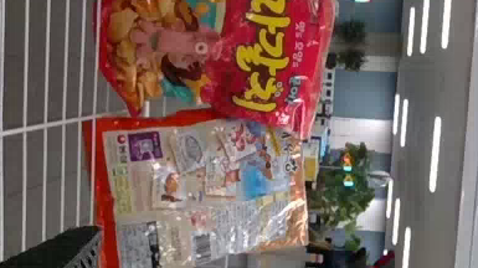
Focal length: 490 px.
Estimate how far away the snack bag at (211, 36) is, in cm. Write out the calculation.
Real size ≈ 21.0 cm
Edges: (100, 20), (326, 53)
Size in pixels = sqrt((326 - 100)^2 + (53 - 20)^2) = 228 px
Depth = focal length * real size / size in pixels = 490 * 21.0 / 228 = 45.1 cm
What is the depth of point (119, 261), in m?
0.44
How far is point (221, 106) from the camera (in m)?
0.46
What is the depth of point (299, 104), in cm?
47.9
